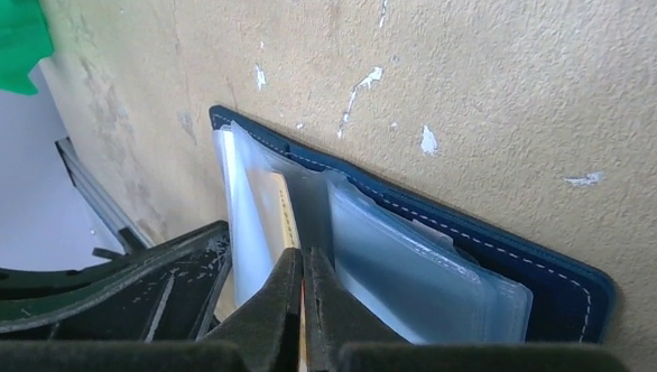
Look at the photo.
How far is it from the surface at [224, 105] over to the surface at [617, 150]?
Around 14.5 cm.
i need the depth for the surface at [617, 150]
Around 8.6 cm.
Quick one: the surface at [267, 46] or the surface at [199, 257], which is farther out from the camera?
The surface at [199, 257].
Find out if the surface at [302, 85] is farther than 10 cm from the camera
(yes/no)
Yes.
